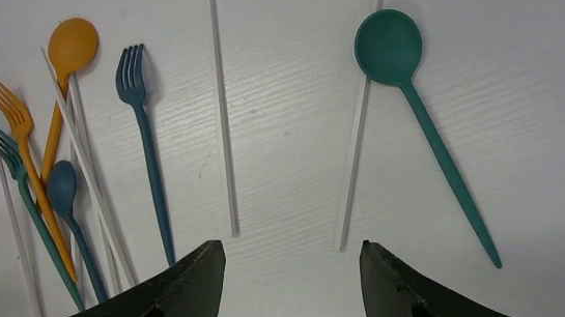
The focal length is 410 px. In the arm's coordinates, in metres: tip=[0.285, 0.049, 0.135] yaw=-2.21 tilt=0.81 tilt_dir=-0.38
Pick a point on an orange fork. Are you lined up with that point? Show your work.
Orange fork: pixel (33, 176)
Where the gripper would land, going straight down: (344, 208)
Gap right in the picture ≈ -0.259 m
Gap up in the picture ≈ 0.021 m
Picture right, in the arm's axes = (cos(yaw), sin(yaw)) = (cos(-2.21), sin(-2.21)) = (-0.597, -0.803)
Picture up, in the arm's axes = (-sin(yaw), cos(yaw)) = (0.803, -0.597)
Move = gap right × picture right + gap up × picture up = -0.259 × (-0.597, -0.803) + 0.021 × (0.803, -0.597) = (0.171, 0.195) m
Target = tip + move = (0.285, 0.049) + (0.171, 0.195) = (0.456, 0.244) m
Distance to move = √(0.171² + 0.195²) = 0.259 m
Lined up (within 0.02 m)? 0.259 ≥ 0.02, so no
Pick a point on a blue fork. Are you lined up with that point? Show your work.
Blue fork: pixel (147, 142)
Where the gripper would land, going straight down: (344, 208)
Gap right in the picture ≈ -0.150 m
Gap up in the picture ≈ 0.047 m
Picture right, in the arm's axes = (cos(yaw), sin(yaw)) = (cos(-2.21), sin(-2.21)) = (-0.597, -0.803)
Picture up, in the arm's axes = (-sin(yaw), cos(yaw)) = (0.803, -0.597)
Move = gap right × picture right + gap up × picture up = -0.150 × (-0.597, -0.803) + 0.047 × (0.803, -0.597) = (0.127, 0.092) m
Target = tip + move = (0.285, 0.049) + (0.127, 0.092) = (0.412, 0.141) m
Distance to move = √(0.127² + 0.092²) = 0.157 m
Lined up (within 0.02 m)? 0.157 ≥ 0.02, so no
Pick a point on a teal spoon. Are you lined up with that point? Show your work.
Teal spoon: pixel (428, 122)
Where the gripper would land, going straight down: (344, 208)
Gap right in the picture ≈ 0.054 m
Gap up in the picture ≈ 0.055 m
Picture right, in the arm's axes = (cos(yaw), sin(yaw)) = (cos(-2.21), sin(-2.21)) = (-0.597, -0.803)
Picture up, in the arm's axes = (-sin(yaw), cos(yaw)) = (0.803, -0.597)
Move = gap right × picture right + gap up × picture up = 0.054 × (-0.597, -0.803) + 0.055 × (0.803, -0.597) = (0.012, -0.076) m
Target = tip + move = (0.285, 0.049) + (0.012, -0.076) = (0.297, -0.027) m
Distance to move = √(0.012² + (-0.076)²) = 0.077 m
Lined up (within 0.02 m)? 0.077 ≥ 0.02, so no
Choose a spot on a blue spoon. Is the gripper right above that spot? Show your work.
Blue spoon: pixel (66, 196)
Where the gripper would land, going straight down: (344, 208)
Gap right in the picture ≈ -0.221 m
Gap up in the picture ≈ 0.005 m
Picture right, in the arm's axes = (cos(yaw), sin(yaw)) = (cos(-2.21), sin(-2.21)) = (-0.597, -0.803)
Picture up, in the arm's axes = (-sin(yaw), cos(yaw)) = (0.803, -0.597)
Move = gap right × picture right + gap up × picture up = -0.221 × (-0.597, -0.803) + 0.005 × (0.803, -0.597) = (0.136, 0.174) m
Target = tip + move = (0.285, 0.049) + (0.136, 0.174) = (0.421, 0.223) m
Distance to move = √(0.136² + 0.174²) = 0.221 m
Lined up (within 0.02 m)? 0.221 ≥ 0.02, so no
